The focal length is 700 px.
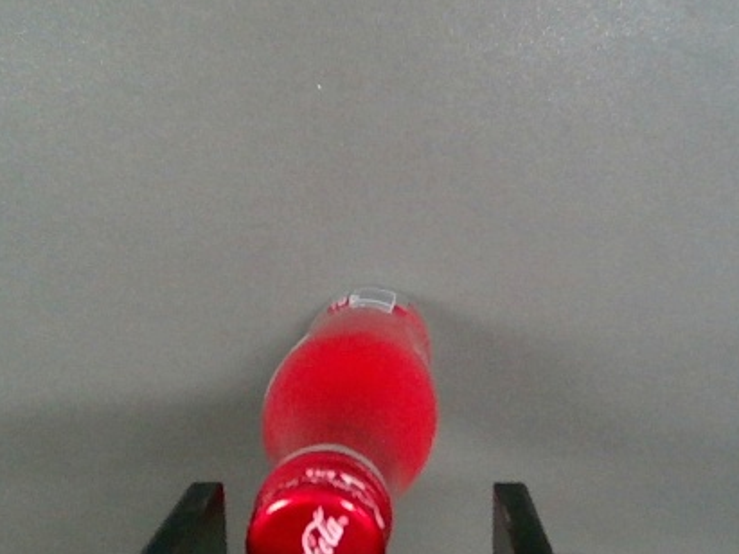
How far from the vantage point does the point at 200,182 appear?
0.308 meters

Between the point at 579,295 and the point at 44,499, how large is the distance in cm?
26.5

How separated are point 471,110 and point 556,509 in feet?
0.620

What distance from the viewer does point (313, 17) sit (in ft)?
0.981

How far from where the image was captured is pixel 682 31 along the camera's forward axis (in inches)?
11.70

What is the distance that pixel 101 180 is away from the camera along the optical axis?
1.012 ft

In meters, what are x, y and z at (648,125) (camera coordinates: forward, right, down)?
(0.302, 0.124, -0.067)

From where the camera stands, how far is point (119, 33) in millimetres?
301

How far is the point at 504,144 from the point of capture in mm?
304

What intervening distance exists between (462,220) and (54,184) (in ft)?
0.594

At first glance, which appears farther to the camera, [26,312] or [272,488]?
[26,312]

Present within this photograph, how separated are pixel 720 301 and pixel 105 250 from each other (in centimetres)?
27.9

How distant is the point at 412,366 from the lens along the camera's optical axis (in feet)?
0.649

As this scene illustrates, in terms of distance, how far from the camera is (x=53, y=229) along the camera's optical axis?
0.311 m

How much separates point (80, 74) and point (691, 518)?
0.345m

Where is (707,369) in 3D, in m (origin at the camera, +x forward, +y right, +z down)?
(0.314, 0.156, 0.043)

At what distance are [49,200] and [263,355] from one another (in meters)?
0.117

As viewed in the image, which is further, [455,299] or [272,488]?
[455,299]

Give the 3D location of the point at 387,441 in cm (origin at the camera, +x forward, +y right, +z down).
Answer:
(16.5, 0.4, 3.9)

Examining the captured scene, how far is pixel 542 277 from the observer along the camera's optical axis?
310 mm
